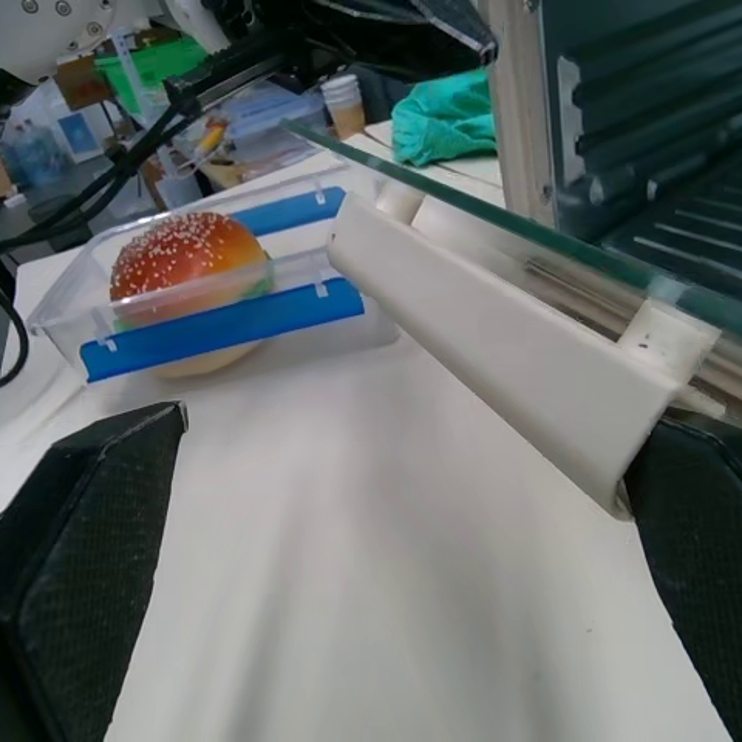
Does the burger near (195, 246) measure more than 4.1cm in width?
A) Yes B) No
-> A) Yes
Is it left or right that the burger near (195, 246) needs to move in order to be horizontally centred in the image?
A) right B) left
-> A) right
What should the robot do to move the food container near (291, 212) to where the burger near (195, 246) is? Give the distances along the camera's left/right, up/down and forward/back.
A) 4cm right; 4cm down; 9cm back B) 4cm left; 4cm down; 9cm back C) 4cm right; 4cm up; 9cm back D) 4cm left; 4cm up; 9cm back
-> B) 4cm left; 4cm down; 9cm back
